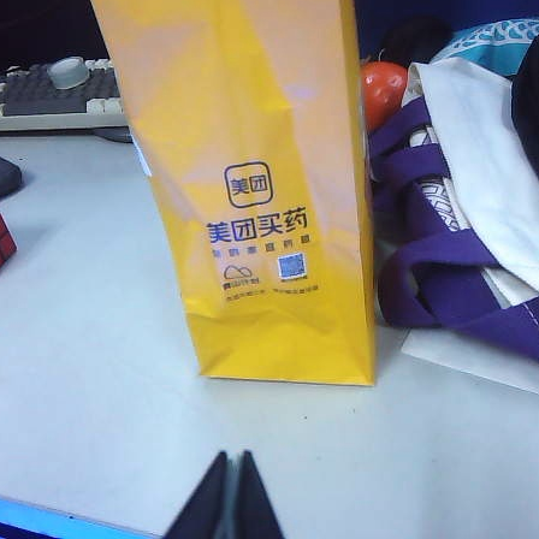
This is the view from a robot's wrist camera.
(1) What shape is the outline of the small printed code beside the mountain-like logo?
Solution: Square
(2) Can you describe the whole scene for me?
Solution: A tall yellow paper bag with dark Chinese printing stands on a pale tabletop, with a white and purple cloth item to its right. Part of a keyboard with a small round object on it is at the upper left, and a round red-orange object peeks out behind the bag. The dark tip of the gripper shows at the bottom edge.
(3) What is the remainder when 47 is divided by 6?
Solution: The remainder is 5
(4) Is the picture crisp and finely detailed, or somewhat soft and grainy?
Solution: The picture is somewhat soft and grainy.
(5) Could you tell me how far to the left or right the purple-white cloth bag at pixel (495, 240) is from the fingers in inches? Roughly is fine.
Solution: Estimate: 5 inches to the right.
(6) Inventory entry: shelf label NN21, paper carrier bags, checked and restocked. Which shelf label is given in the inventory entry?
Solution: The shelf label is NN21.
(7) Quick check: fingertips to the purple-white cloth bag at pixel (495, 240), along the approach axis, how far in inches? Roughly is fine.
Solution: Looks like 8 inches.
(8) how far is the hand from the yellow paper bag at pixel (242, 166) at the finger tips
Report lengths in inches. Roughly is fine.
Solution: About 6 inches straight-line.
